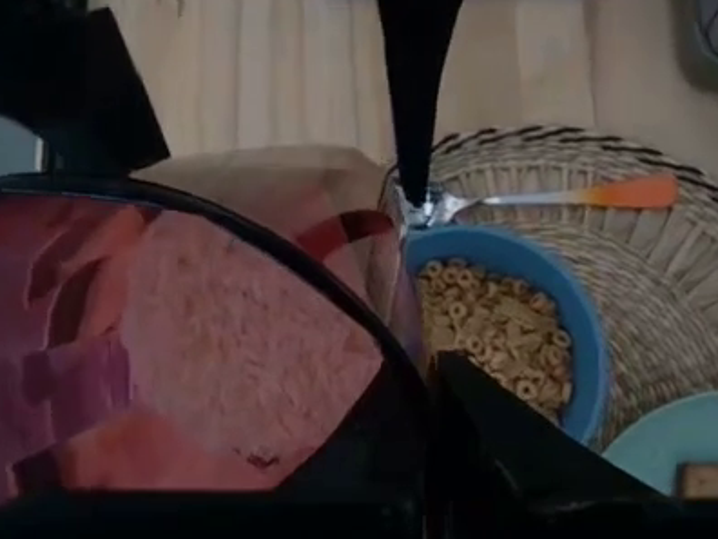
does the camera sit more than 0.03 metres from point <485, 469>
yes
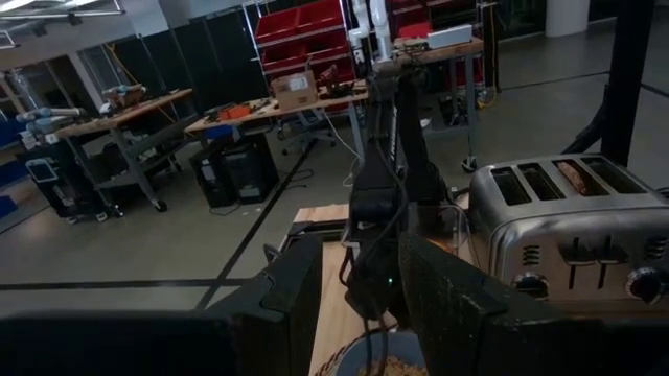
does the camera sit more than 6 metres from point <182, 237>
no
